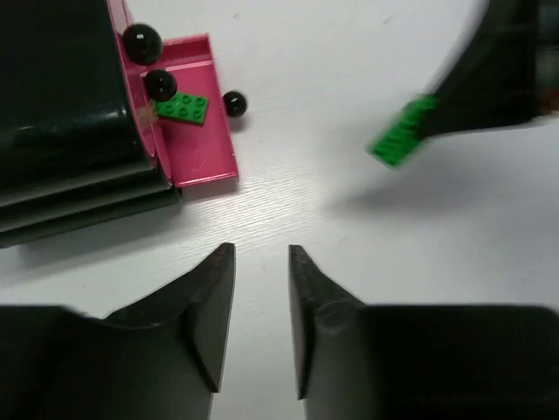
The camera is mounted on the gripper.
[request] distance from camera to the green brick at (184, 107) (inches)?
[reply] 15.3 in
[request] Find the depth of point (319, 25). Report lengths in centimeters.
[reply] 45.4 cm
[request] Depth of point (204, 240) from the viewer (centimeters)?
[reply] 39.0 cm
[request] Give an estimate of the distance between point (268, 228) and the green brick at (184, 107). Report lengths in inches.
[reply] 6.6 in
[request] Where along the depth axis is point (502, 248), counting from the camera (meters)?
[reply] 0.413 m
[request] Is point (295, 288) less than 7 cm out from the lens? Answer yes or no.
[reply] no
